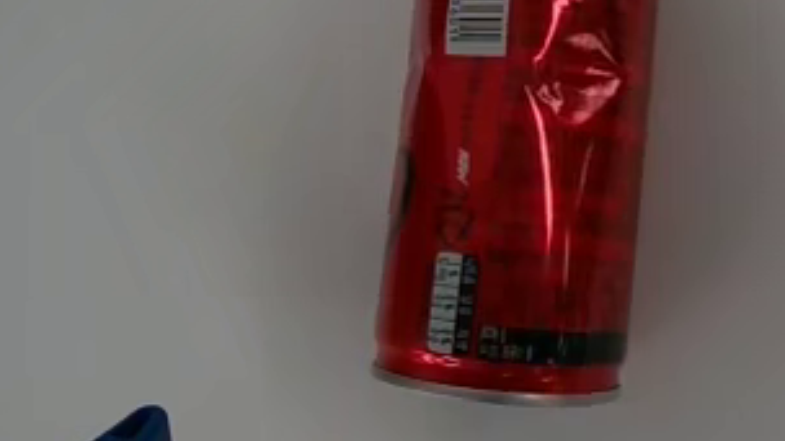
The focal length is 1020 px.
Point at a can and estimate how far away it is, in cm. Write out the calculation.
Position in the image: (520, 137)
Endpoints: (401, 118), (645, 145)
Apparent size = sqrt((645 - 401)**2 + (145 - 118)**2) = 245 px
Real size ~ 4.9 cm
Depth = focal length * real size / apparent size = 1020 * 4.9 / 245 = 20.4 cm
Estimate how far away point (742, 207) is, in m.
0.229
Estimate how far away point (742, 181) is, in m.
0.230
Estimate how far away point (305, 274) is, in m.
0.257
